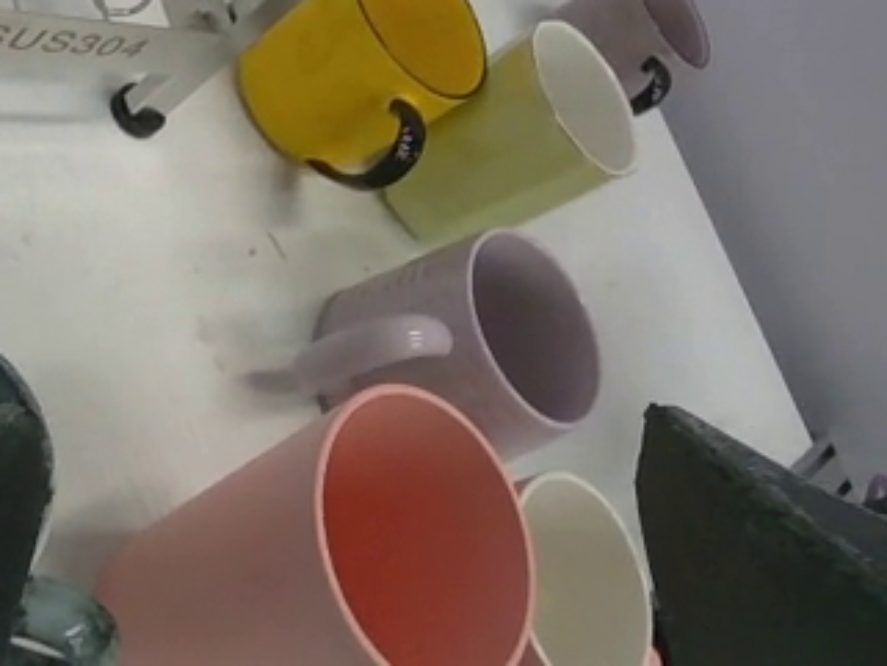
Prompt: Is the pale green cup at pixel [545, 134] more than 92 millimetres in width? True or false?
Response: False

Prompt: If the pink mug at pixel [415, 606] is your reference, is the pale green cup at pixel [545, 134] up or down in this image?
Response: Up

